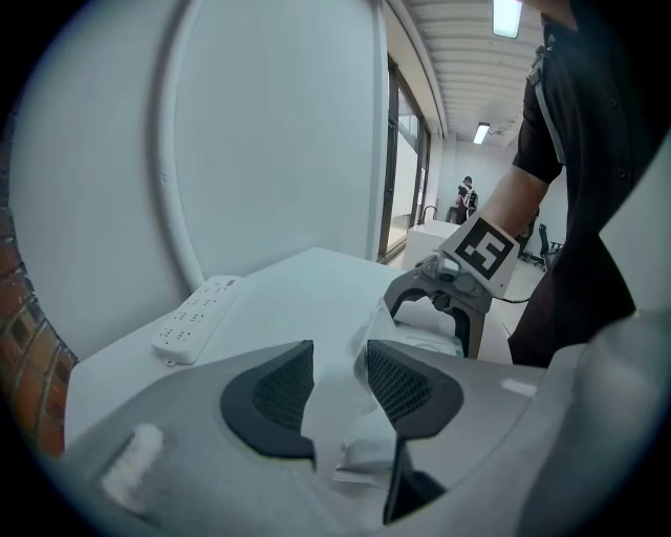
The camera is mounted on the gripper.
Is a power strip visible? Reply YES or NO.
YES.
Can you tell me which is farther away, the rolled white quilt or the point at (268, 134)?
Rolled white quilt not found.
